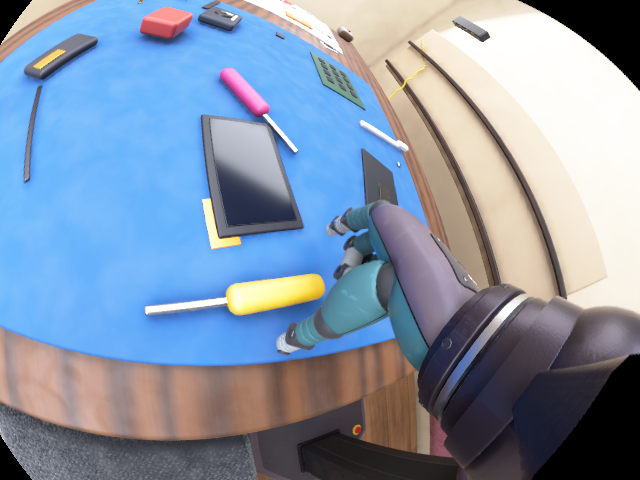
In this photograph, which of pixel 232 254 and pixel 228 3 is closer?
pixel 232 254

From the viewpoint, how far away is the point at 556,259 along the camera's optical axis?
50.6 centimetres

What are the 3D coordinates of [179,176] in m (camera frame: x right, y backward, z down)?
(-0.134, -0.181, -0.060)

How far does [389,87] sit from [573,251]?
2407 mm

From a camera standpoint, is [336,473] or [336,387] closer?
[336,387]

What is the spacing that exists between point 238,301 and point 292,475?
2.625 feet

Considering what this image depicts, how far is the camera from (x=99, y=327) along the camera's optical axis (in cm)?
9.7

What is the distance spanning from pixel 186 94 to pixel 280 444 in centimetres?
88.3

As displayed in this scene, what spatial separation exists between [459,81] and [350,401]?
1.546 meters

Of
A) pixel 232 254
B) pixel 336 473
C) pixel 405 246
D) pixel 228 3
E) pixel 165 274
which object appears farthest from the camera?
pixel 228 3

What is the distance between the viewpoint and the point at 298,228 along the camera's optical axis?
0.246 m

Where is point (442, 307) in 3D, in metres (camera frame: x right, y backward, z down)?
(0.043, -0.068, 0.023)

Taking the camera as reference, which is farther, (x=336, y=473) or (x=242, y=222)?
(x=336, y=473)

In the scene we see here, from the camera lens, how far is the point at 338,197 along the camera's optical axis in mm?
320

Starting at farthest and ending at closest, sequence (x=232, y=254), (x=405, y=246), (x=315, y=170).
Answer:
(x=315, y=170) → (x=232, y=254) → (x=405, y=246)

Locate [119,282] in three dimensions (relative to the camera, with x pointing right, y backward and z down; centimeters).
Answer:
(-15.0, -12.0, 3.2)

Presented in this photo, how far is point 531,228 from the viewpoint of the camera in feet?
2.062

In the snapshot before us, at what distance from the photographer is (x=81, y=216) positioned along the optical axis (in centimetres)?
10.8

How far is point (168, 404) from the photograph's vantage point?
0.369ft

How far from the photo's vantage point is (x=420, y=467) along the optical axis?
31.2 cm

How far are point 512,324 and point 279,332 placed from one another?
7.24 inches

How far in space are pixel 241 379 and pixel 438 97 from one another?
1.535 meters

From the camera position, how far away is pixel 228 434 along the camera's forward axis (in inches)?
5.08
